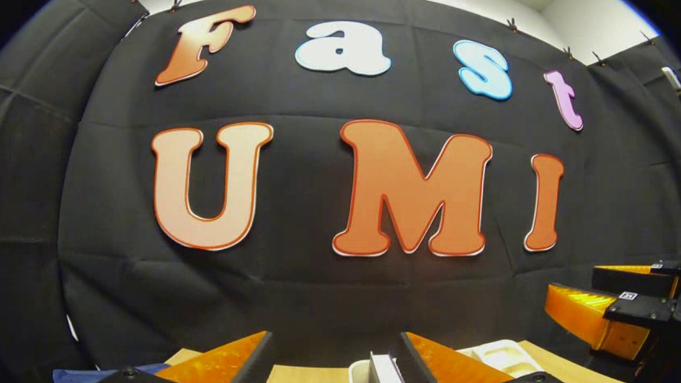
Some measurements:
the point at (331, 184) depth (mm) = 554
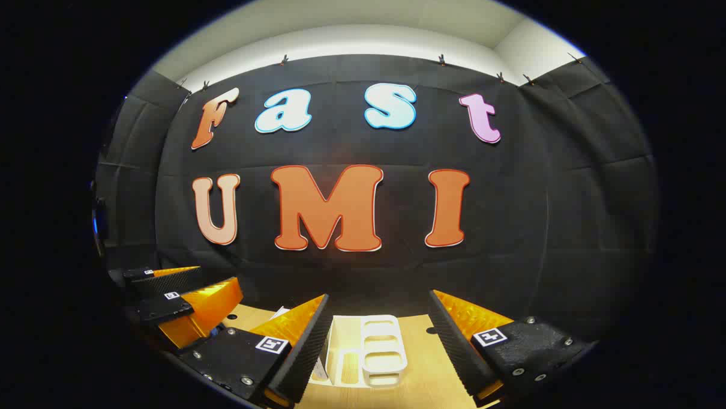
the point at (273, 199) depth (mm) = 590
